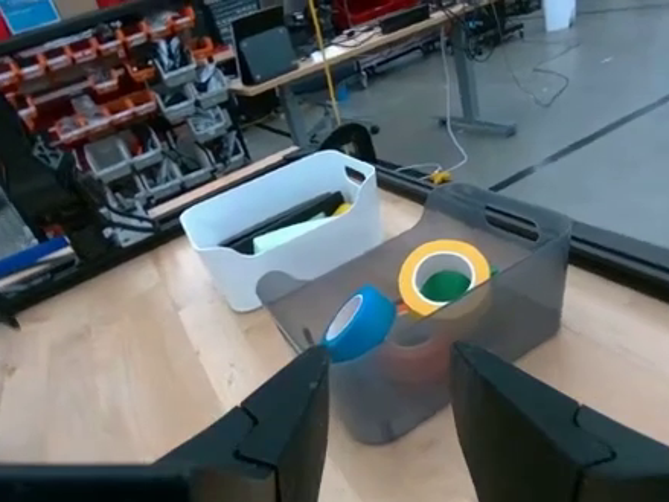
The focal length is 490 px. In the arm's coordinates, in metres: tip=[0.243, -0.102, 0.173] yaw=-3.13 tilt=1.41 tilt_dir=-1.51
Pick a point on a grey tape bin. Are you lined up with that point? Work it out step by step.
Grey tape bin: pixel (384, 405)
Where the gripper would land if lowered vertically: below the image
Offset right in the image ≈ -0.024 m
Offset up in the image ≈ 0.133 m
Image right, in the arm's axes = (cos(yaw), sin(yaw)) = (cos(-3.13), sin(-3.13)) = (-1.000, -0.012)
Image up, in the arm's axes = (-sin(yaw), cos(yaw)) = (0.012, -1.000)
Move = offset right × image right + offset up × image up = -0.024 × (-1.000, -0.012) + 0.133 × (0.012, -1.000) = (0.026, -0.133) m
Target = tip + move = (0.243, -0.102) + (0.026, -0.133) = (0.269, -0.235) m
Distance to move = √(0.026² + (-0.133)²) = 0.136 m
Lined up (within 0.02 m)? 0.136 ≥ 0.02, so no
